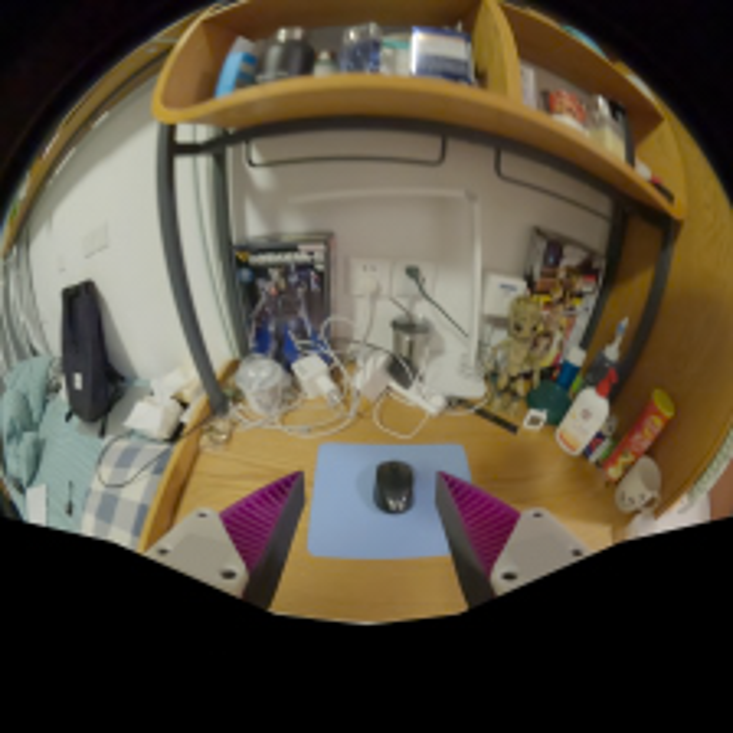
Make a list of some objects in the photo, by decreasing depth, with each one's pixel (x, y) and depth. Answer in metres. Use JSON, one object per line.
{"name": "white desk lamp", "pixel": [446, 374], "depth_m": 0.642}
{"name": "white charging cable", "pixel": [482, 400], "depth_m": 0.593}
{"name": "white power adapter", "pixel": [371, 283], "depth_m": 0.590}
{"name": "white charging cable", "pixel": [315, 374], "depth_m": 0.571}
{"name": "white power adapter", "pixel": [312, 374], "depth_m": 0.569}
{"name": "white power adapter", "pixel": [371, 377], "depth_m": 0.545}
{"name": "wooden figurine", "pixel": [518, 358], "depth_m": 0.541}
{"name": "blue robot figure box", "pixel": [283, 279], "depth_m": 0.516}
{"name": "white spray bottle", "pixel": [587, 413], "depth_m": 0.414}
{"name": "black computer mouse", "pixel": [394, 479], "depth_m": 0.399}
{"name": "blue mouse pad", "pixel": [345, 525], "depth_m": 0.384}

